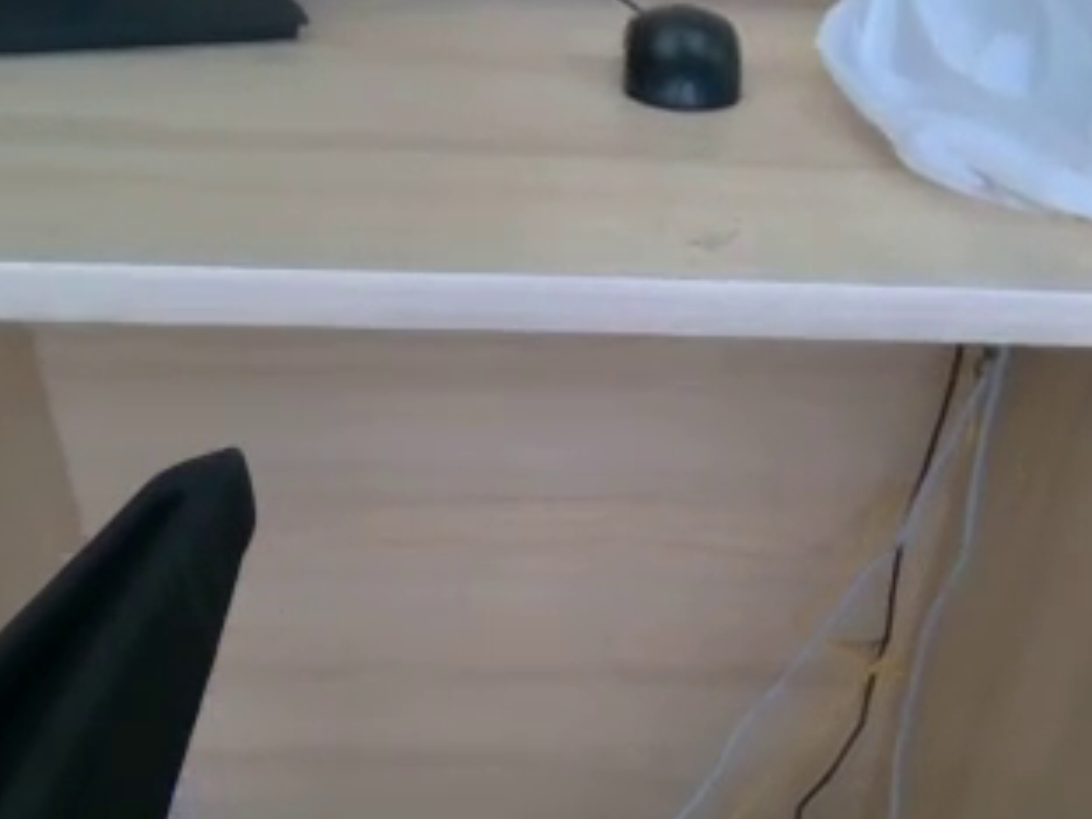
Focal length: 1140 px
In the wrist camera image, does the black mouse need to be moved right or left to be at the bag located at (1062, 92)?

Right

Is a finger opening of 4.1 inches too small for the black mouse? (yes/no)

No

